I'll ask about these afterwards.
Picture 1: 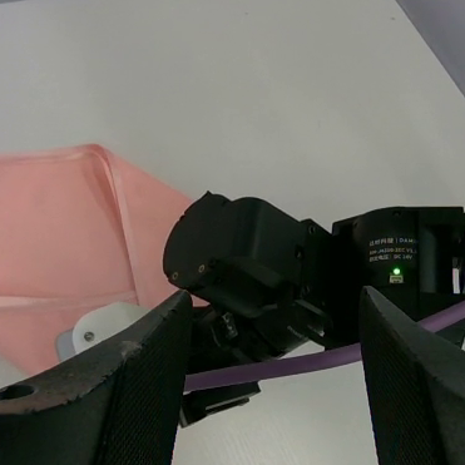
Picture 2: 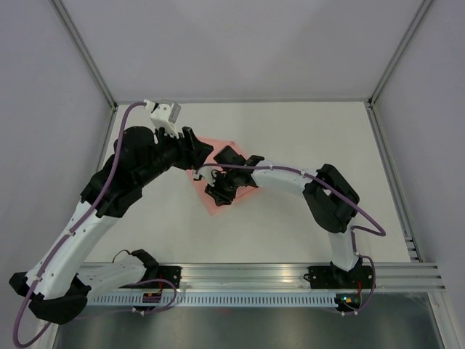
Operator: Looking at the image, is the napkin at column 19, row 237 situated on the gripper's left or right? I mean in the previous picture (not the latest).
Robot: left
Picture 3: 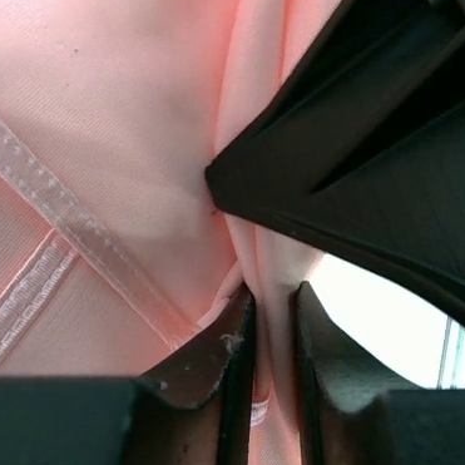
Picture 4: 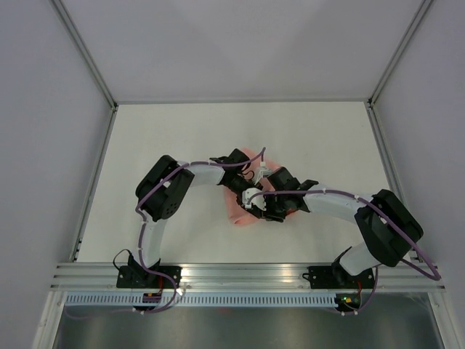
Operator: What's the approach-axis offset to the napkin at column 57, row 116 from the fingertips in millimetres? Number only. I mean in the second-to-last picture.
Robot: 5
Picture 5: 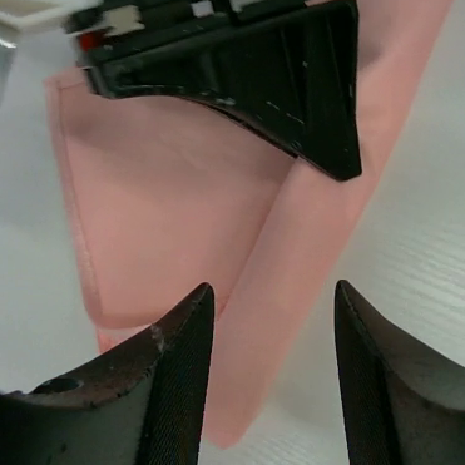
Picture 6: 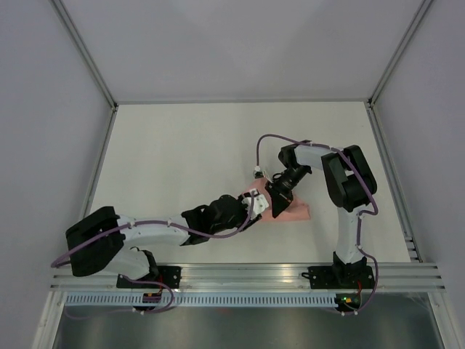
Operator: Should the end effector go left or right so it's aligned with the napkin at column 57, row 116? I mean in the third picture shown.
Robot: left
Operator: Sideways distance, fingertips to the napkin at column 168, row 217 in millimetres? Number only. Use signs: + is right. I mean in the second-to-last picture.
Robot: -54
